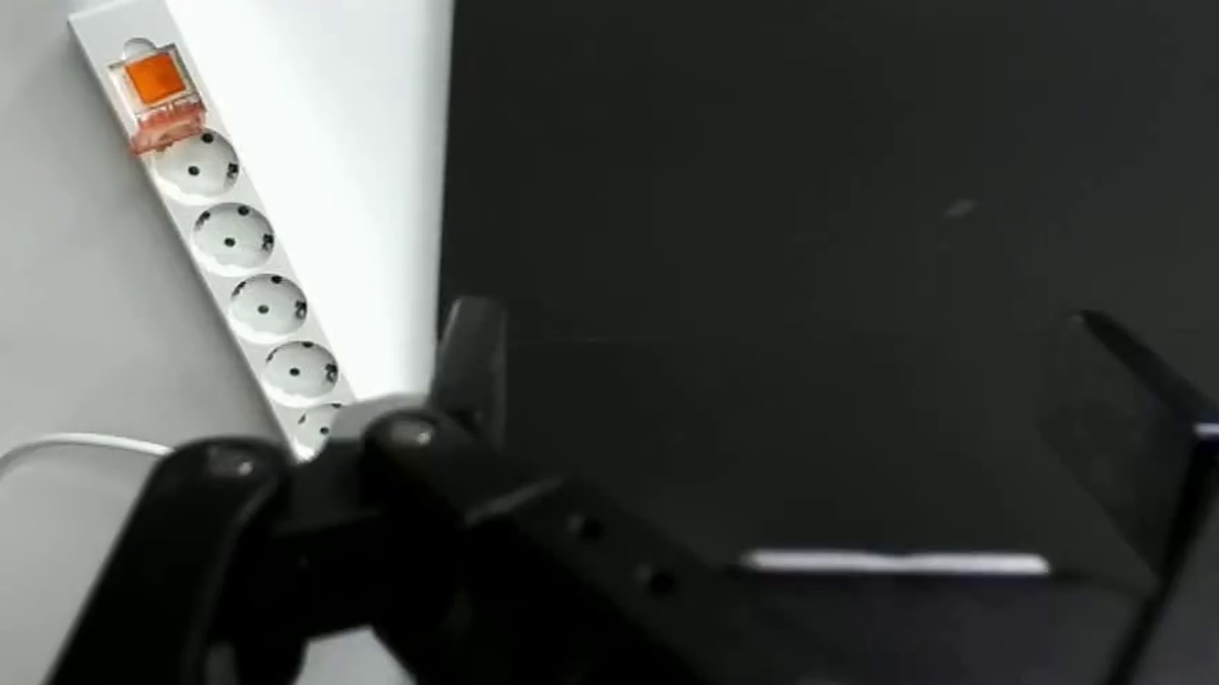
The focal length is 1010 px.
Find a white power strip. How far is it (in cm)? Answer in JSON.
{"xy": [128, 33], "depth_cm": 46.6}
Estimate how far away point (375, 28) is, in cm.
52.8
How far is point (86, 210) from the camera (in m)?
0.53
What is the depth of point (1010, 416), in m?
0.71
